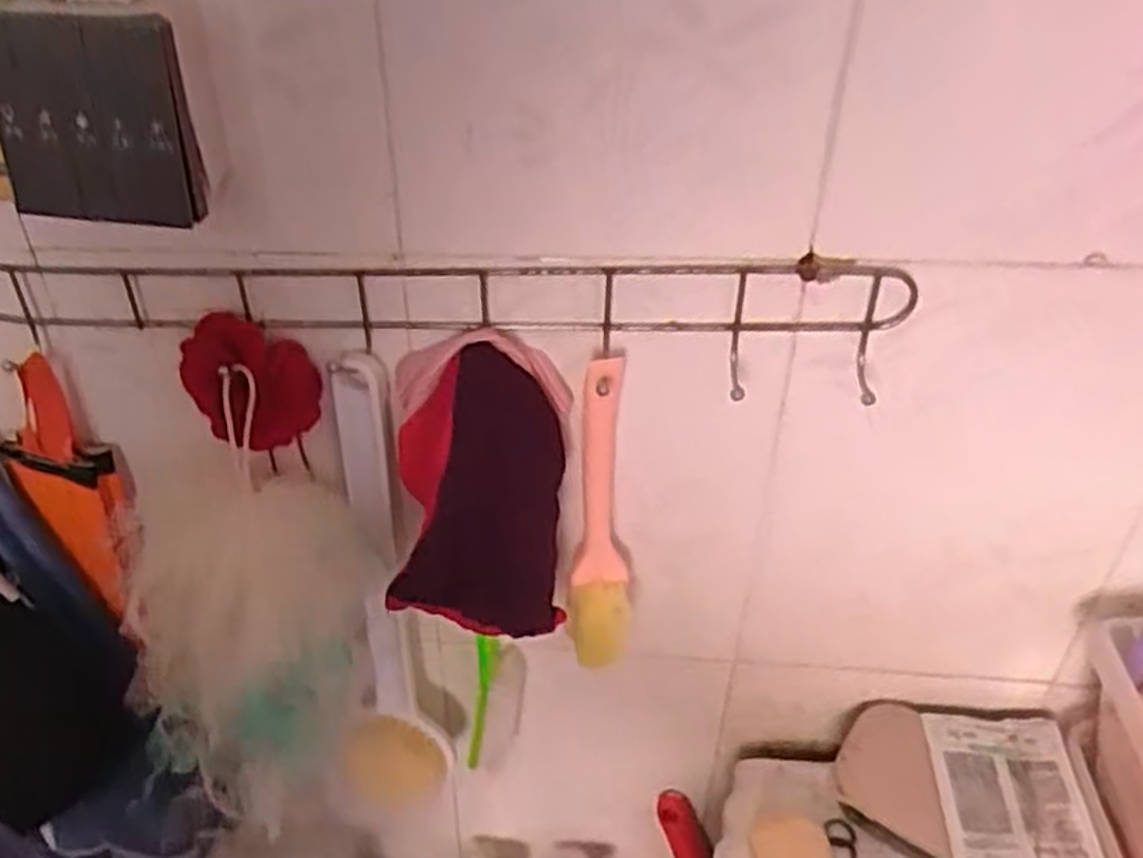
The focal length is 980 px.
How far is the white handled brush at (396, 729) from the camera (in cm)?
57.9
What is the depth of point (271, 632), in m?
0.507
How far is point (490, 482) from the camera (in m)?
0.471
